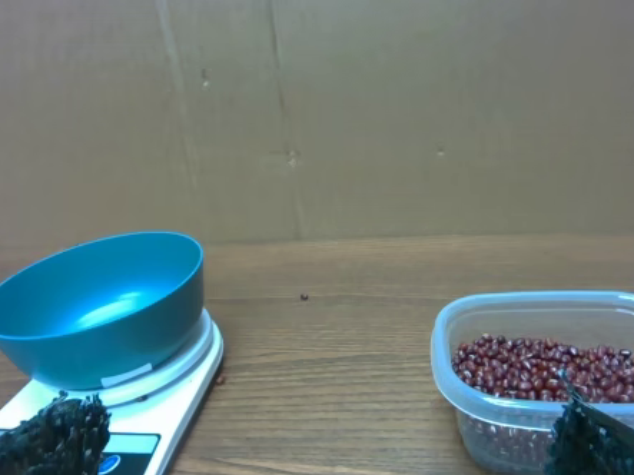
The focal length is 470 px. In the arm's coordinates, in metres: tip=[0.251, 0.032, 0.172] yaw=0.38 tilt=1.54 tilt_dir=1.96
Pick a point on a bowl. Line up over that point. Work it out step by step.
Bowl: pixel (75, 345)
Spot straight below the gripper: below the picture
Error right in the picture ~ -0.180 m
Error up in the picture ~ 0.171 m
Picture right, in the arm's axes = (cos(yaw), sin(yaw)) = (cos(0.38), sin(0.38)) = (0.929, 0.371)
Picture up, in the arm's axes = (-sin(yaw), cos(yaw)) = (-0.371, 0.929)
Move = error right * picture right + error up * picture up = -0.180 * (0.929, 0.371) + 0.171 * (-0.371, 0.929) = (-0.231, 0.092) m
New position = tip + move = (0.251, 0.032) + (-0.231, 0.092) = (0.020, 0.124) m
Distance to move = sqrt((-0.231)**2 + 0.092**2) = 0.249 m
Already lined up (within 0.02 m)? 0.249 >= 0.02, so no
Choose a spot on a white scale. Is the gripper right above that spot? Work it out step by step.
White scale: pixel (152, 402)
Spot straight below the gripper: below the picture
Error right in the picture ~ -0.155 m
Error up in the picture ~ 0.190 m
Picture right, in the arm's axes = (cos(yaw), sin(yaw)) = (cos(0.38), sin(0.38)) = (0.929, 0.371)
Picture up, in the arm's axes = (-sin(yaw), cos(yaw)) = (-0.371, 0.929)
Move = error right * picture right + error up * picture up = -0.155 * (0.929, 0.371) + 0.190 * (-0.371, 0.929) = (-0.214, 0.119) m
New position = tip + move = (0.251, 0.032) + (-0.214, 0.119) = (0.037, 0.151) m
Distance to move = sqrt((-0.214)**2 + 0.119**2) = 0.245 m
Lined up (within 0.02 m)? 0.245 >= 0.02, so no
